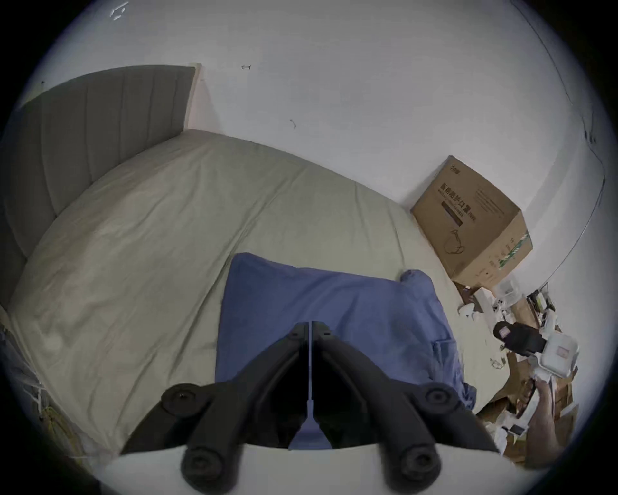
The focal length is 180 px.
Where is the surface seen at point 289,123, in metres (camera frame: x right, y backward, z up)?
(-0.100, -0.802, 0.641)

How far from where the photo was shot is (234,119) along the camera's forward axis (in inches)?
29.97

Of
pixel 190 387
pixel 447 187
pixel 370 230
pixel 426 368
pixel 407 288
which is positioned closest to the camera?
pixel 190 387

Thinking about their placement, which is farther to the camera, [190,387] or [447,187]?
[447,187]

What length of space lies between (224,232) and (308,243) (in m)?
0.204

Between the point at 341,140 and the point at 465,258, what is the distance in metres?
0.879

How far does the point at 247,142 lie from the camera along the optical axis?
0.815 m

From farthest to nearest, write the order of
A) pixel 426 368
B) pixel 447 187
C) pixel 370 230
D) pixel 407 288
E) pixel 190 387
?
pixel 447 187, pixel 370 230, pixel 407 288, pixel 426 368, pixel 190 387

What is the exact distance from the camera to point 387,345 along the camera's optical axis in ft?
1.114

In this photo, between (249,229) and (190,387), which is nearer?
(190,387)

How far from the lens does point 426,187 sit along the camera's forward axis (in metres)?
1.028

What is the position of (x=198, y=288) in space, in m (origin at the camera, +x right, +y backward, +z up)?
(-0.189, -0.271, -0.068)

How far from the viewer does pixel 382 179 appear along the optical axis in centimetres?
101.5

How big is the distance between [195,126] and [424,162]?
54.08 inches

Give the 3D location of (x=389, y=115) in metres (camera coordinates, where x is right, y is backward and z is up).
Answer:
(0.424, -0.741, 0.701)

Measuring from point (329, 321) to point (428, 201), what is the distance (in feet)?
3.589

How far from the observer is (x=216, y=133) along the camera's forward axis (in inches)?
31.06

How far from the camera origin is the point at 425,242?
85.2cm

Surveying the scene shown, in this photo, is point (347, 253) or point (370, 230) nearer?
point (347, 253)

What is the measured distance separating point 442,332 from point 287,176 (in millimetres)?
779

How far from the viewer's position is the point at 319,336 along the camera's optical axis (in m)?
0.091

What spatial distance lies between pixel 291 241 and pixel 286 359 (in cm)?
37.8

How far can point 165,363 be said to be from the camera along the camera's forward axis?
0.560 ft
